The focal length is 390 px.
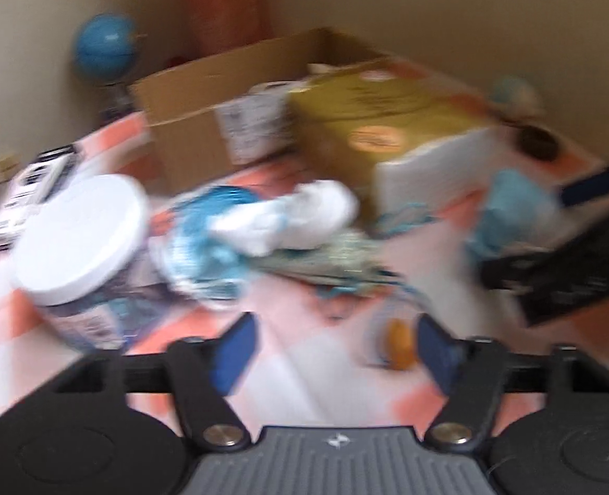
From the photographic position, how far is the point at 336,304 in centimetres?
22.5

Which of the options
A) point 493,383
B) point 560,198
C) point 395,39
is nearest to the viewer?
point 493,383

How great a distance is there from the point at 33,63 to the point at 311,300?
122.4cm

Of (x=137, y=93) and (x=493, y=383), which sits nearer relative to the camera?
(x=493, y=383)

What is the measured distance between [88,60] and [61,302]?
37.73 inches

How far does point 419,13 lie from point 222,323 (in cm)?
44.2

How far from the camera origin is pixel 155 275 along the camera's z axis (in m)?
0.224

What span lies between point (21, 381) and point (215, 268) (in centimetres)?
17.5

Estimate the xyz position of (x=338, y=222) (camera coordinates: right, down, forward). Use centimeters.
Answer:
(1.9, -1.4, 21.8)

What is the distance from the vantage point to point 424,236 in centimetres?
25.3

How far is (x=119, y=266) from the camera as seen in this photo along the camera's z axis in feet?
0.625

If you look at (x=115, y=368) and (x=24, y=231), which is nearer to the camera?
(x=115, y=368)

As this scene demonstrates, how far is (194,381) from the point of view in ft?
0.264

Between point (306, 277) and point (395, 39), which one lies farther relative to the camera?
point (395, 39)

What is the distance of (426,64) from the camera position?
45.9cm

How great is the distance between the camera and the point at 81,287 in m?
0.178

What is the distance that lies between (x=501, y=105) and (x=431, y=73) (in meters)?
0.140

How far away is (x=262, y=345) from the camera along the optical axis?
0.700ft

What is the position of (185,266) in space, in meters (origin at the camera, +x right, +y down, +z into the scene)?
(-0.071, 0.012, 0.225)

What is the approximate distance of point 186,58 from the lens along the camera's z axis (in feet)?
3.714

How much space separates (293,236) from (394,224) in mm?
71

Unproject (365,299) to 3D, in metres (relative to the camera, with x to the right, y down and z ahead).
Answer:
(0.035, 0.031, 0.224)

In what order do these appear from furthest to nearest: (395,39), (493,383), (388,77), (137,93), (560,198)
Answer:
(395,39), (137,93), (388,77), (560,198), (493,383)
